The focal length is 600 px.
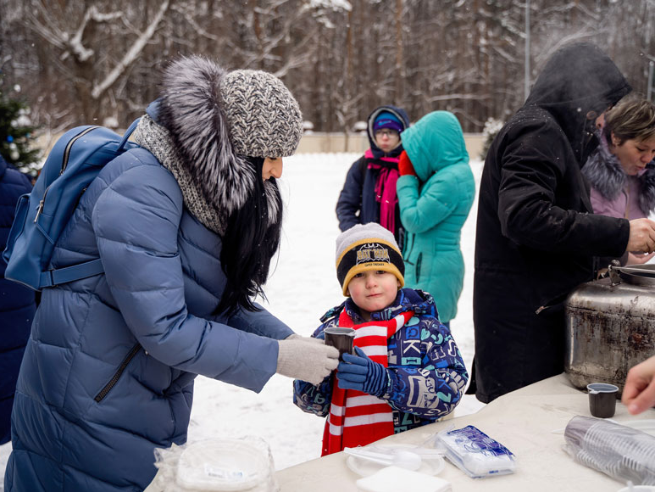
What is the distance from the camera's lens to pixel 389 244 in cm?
217

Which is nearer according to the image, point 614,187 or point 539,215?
point 539,215

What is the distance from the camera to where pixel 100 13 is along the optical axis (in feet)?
43.9

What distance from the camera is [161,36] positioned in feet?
93.7

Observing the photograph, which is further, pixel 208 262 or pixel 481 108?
pixel 481 108

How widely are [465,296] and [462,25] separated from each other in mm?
33911

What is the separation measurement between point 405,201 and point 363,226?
1.84 m

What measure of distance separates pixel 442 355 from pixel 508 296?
50cm

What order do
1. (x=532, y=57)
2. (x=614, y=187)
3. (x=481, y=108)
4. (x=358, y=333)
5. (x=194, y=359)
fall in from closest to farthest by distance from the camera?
(x=194, y=359), (x=358, y=333), (x=614, y=187), (x=532, y=57), (x=481, y=108)

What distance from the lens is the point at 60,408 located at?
1657 mm

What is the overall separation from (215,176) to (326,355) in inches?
22.5

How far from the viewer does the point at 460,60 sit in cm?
3766

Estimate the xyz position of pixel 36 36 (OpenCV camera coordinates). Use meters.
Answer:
(-11.07, -7.97, 22.95)

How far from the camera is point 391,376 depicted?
1833 mm

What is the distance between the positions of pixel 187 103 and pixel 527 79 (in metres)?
19.9

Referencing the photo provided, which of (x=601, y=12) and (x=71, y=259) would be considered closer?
(x=71, y=259)

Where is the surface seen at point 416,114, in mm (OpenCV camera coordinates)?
(5609, -8298, 37586)

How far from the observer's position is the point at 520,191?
2.10 metres

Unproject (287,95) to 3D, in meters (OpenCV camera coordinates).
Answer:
(-0.11, -0.43, 1.70)

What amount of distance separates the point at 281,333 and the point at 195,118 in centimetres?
72

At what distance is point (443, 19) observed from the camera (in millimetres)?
36806

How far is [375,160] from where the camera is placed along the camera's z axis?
4.50 m

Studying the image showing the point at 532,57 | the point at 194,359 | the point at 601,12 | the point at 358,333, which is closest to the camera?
the point at 194,359
